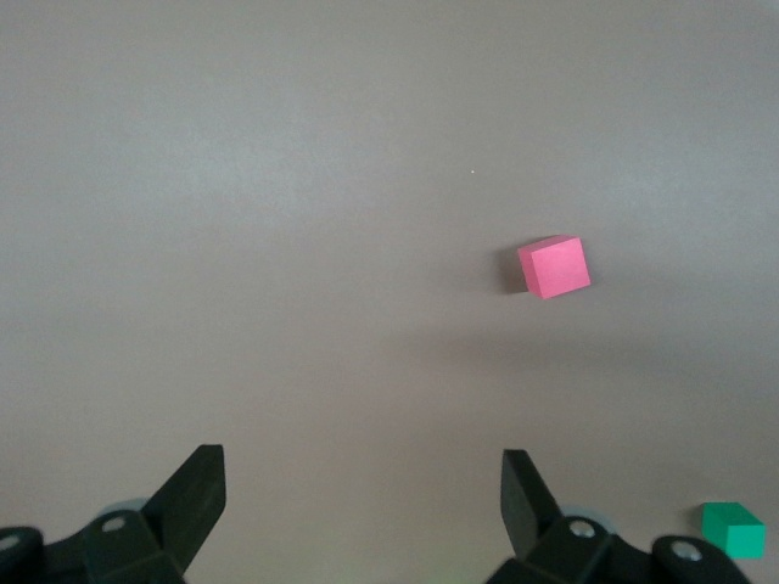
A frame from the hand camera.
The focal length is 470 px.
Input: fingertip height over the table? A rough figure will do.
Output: The drop is 18 in.
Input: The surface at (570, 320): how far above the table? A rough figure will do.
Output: Its height is 0 in.
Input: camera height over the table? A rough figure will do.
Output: The camera is at 24 in.
